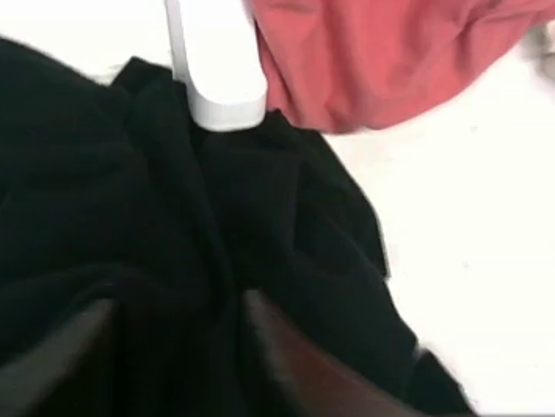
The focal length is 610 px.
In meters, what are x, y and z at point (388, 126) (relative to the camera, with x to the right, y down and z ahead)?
(0.045, -0.034, 0.262)

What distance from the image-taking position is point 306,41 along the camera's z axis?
0.798 ft

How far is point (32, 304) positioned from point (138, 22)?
122mm

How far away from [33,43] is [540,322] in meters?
0.271

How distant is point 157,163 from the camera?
0.217 m

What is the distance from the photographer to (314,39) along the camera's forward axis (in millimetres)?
247

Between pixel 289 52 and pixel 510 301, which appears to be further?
pixel 510 301

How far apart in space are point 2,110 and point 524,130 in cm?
23.5

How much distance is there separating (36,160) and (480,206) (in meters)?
0.204

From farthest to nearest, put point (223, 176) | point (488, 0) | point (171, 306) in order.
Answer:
point (488, 0) → point (223, 176) → point (171, 306)

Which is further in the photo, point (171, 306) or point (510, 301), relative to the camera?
point (510, 301)

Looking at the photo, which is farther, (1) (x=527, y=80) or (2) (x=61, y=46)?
(1) (x=527, y=80)

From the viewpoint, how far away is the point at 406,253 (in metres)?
0.292

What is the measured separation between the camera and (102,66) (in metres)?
0.240

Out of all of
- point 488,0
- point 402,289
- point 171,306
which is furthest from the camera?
point 402,289

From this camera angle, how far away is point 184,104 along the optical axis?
23.4 centimetres

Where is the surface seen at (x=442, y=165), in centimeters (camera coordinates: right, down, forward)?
(7.5, -2.0, 29.3)

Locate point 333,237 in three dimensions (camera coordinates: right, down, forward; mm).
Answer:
(20, 11, 225)

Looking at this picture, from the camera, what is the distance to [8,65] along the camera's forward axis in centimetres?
21.5

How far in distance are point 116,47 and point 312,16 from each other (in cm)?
7.8

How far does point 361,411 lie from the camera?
74mm

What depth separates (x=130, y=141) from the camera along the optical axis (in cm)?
21.5

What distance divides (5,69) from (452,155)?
198 mm
